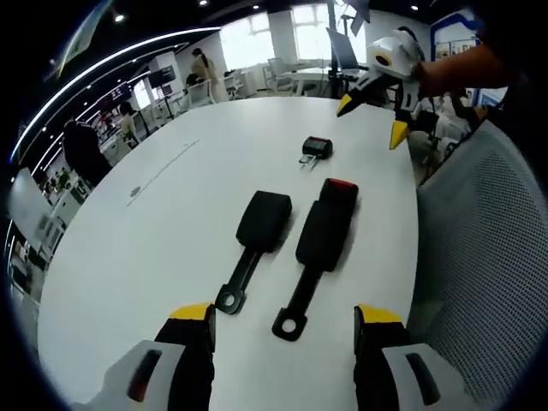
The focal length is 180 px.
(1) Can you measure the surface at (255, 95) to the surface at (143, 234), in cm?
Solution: roughly 406.7 cm
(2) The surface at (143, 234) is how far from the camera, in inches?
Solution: It's 10.0 in away.
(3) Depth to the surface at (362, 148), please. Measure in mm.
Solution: 340 mm.
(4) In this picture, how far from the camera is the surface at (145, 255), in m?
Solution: Roughly 0.227 m from the viewpoint.
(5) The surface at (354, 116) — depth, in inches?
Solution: Its depth is about 18.1 in.
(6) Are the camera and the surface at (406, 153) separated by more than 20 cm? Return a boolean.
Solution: True
